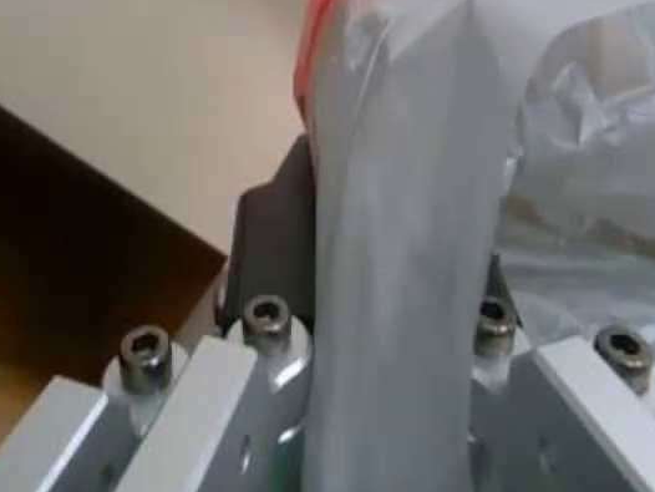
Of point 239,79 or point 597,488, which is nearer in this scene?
point 597,488

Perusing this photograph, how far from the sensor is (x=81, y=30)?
0.26 metres

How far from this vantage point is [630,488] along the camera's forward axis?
74 millimetres

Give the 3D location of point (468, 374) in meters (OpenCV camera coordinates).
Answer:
(0.021, 0.014, 0.097)

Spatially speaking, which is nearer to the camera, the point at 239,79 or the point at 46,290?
the point at 239,79

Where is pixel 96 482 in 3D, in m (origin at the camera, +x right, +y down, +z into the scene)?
(-0.032, 0.024, 0.084)

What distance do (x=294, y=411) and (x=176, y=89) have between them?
21.1 centimetres

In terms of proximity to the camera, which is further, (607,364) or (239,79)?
(239,79)

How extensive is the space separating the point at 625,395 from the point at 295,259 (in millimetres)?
56

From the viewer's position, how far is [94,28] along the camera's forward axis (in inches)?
10.21

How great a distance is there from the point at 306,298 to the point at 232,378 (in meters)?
0.02

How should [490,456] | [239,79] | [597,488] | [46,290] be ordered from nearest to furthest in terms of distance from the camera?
1. [597,488]
2. [490,456]
3. [239,79]
4. [46,290]

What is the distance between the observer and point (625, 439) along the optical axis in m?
0.08

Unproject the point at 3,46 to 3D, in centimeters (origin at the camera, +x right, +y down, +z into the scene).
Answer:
(-14.1, -6.5, 25.1)

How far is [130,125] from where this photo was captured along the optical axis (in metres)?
0.29

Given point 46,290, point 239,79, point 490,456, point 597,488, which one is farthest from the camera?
point 46,290

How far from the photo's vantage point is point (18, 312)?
49.7 cm

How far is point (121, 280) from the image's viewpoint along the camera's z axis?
20.87 inches

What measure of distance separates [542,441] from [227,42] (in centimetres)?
22.5

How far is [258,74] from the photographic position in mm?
293

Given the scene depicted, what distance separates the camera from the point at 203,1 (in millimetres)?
268

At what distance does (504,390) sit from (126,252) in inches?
19.27

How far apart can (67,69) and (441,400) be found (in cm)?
22.9
